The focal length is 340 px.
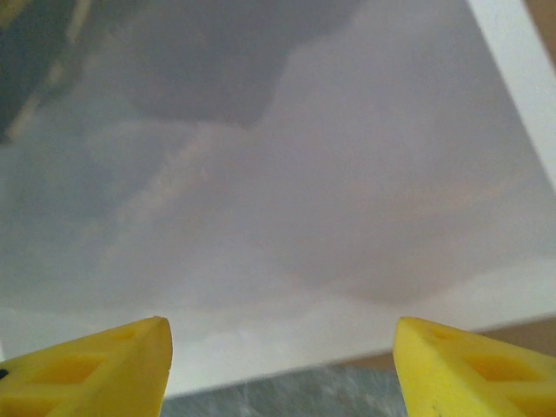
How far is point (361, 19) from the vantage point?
0.398 feet

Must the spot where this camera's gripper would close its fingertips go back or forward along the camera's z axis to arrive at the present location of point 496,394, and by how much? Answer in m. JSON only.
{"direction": "back", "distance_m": 0.037}

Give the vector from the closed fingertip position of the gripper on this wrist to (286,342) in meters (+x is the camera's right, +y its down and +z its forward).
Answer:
(0.002, 0.020, 0.042)

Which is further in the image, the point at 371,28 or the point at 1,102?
the point at 1,102

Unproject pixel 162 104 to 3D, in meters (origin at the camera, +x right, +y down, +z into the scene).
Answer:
(-0.054, -0.045, 0.152)

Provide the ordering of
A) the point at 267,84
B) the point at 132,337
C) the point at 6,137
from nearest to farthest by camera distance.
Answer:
the point at 132,337
the point at 267,84
the point at 6,137

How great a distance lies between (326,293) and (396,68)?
3.36 inches

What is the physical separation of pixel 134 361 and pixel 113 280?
10.6 cm

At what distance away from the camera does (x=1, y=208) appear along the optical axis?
193 millimetres

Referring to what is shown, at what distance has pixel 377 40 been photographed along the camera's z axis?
120 mm

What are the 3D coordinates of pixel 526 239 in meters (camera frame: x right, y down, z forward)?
(0.078, 0.011, 0.107)

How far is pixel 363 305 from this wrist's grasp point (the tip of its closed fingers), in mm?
44

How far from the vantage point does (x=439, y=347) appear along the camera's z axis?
2.85 inches

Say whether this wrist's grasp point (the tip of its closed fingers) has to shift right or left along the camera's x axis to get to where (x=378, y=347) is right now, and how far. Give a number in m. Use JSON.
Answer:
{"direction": "right", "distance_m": 0.035}

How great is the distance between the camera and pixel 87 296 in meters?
0.172

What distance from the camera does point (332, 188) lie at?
0.417ft

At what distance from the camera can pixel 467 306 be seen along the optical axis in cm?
11.3

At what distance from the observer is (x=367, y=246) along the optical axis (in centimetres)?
12.4

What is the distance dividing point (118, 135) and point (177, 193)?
0.043 meters

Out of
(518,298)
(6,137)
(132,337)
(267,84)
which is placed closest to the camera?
(132,337)

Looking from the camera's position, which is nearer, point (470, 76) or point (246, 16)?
point (470, 76)

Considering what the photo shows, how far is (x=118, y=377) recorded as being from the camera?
2.58 inches

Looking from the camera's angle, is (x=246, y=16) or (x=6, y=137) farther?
(x=6, y=137)

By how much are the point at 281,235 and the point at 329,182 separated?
28 millimetres

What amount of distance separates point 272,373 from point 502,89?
0.134 meters

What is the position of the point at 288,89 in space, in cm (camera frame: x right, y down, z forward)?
(0.3, -4.5, 13.1)
